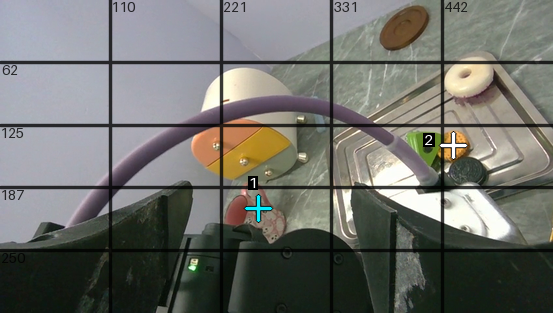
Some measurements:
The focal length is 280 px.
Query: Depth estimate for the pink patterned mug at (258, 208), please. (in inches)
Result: 24.6
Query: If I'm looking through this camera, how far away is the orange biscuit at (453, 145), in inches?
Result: 17.3
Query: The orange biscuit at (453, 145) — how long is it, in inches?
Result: 2.0
